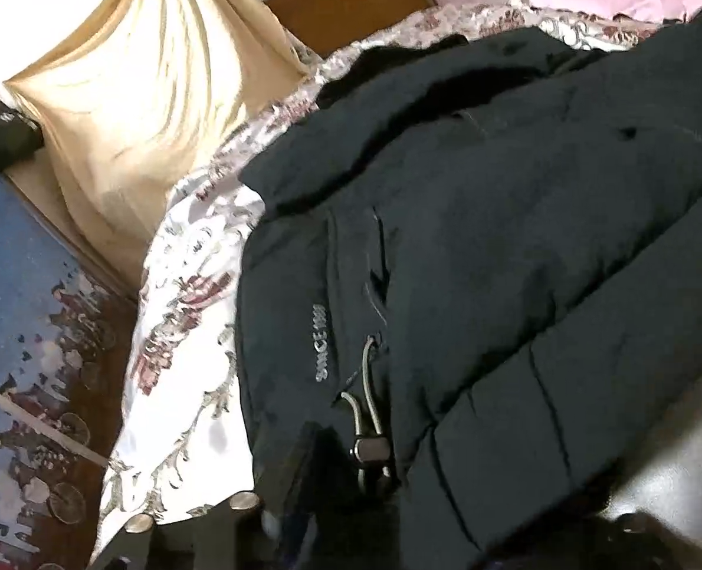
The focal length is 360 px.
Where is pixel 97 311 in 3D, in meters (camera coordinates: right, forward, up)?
(-0.803, 0.939, -0.049)

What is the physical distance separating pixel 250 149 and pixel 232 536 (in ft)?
2.801

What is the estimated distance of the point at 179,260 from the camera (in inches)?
19.70

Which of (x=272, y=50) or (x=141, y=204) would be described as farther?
(x=272, y=50)

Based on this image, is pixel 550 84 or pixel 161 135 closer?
pixel 550 84

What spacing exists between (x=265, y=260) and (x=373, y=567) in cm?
24.6

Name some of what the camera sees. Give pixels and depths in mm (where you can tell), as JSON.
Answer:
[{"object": "drawcord toggle", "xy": [369, 451], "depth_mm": 104}, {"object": "large dark padded jacket", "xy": [478, 260]}]

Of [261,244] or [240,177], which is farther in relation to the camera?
[240,177]

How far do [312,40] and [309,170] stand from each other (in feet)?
5.056

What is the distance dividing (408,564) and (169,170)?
136.8 centimetres

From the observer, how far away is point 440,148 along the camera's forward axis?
294 millimetres

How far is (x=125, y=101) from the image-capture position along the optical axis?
3.773 ft

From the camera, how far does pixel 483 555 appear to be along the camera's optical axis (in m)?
0.060

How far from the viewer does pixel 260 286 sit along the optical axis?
0.846 ft

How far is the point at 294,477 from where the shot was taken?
0.253 ft

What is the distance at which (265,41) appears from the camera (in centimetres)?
141.1

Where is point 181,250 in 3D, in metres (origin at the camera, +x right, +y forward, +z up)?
(-0.257, 0.511, 0.059)

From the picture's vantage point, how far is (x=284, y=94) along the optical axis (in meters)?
1.408
